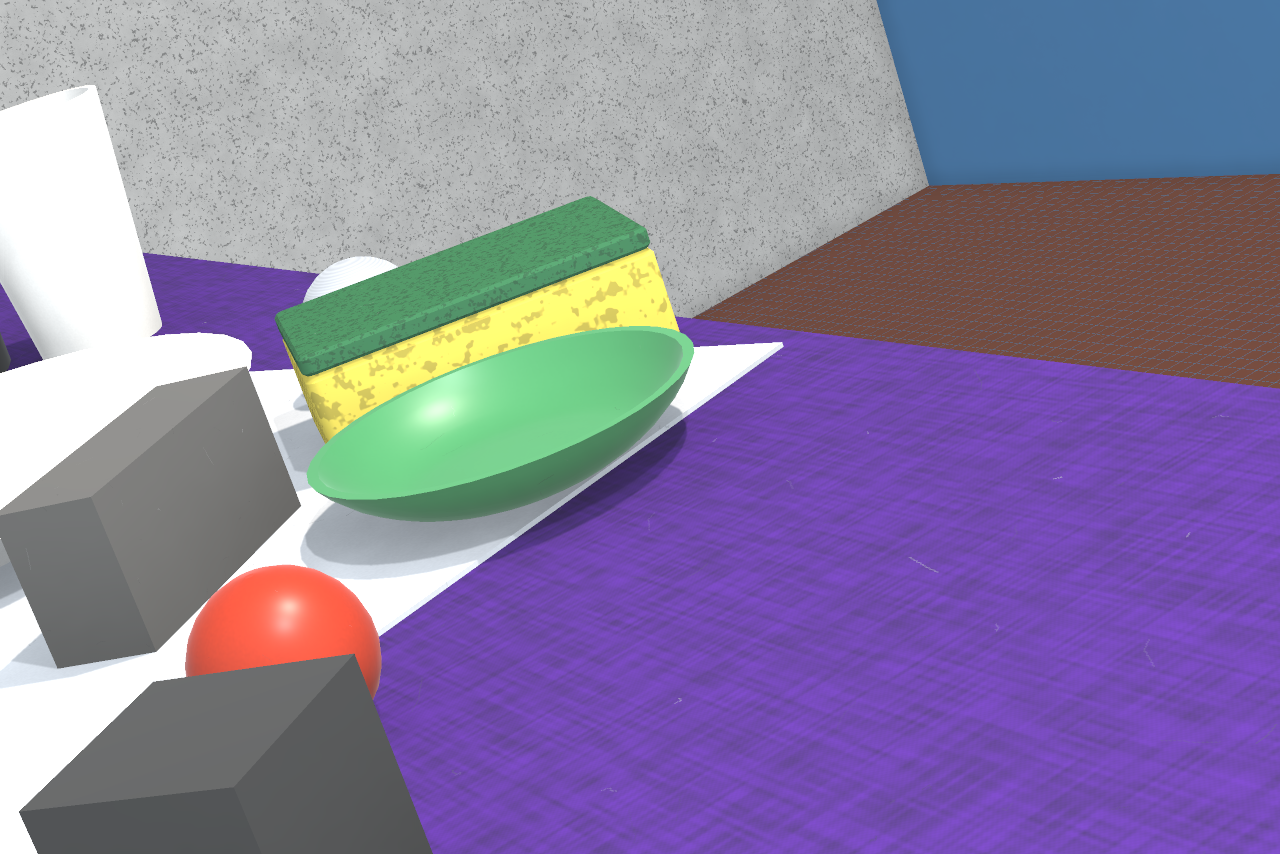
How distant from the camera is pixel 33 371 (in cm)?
81.5

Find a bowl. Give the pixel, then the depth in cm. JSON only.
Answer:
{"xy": [505, 426], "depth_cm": 62.2}

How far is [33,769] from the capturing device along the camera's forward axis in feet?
1.669

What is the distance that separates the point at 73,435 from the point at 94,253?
133 mm

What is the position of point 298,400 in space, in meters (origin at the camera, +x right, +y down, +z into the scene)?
(-0.110, -0.009, 0.735)

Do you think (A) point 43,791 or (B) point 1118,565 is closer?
(A) point 43,791

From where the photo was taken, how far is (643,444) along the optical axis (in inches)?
23.15

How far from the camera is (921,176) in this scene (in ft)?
14.898

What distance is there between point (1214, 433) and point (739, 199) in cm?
380.0

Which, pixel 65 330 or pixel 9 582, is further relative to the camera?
pixel 65 330

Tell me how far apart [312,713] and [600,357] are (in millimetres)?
254

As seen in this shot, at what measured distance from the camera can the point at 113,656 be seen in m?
0.559

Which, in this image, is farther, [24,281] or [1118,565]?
[24,281]

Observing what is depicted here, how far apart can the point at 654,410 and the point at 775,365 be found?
7.0 cm

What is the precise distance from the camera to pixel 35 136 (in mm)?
859

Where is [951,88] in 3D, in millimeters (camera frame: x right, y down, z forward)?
(599, -651, 4390)

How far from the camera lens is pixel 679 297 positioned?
4182 mm

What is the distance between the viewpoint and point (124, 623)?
21.83 inches

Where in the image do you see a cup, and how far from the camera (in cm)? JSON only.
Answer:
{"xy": [69, 228], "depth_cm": 87.3}
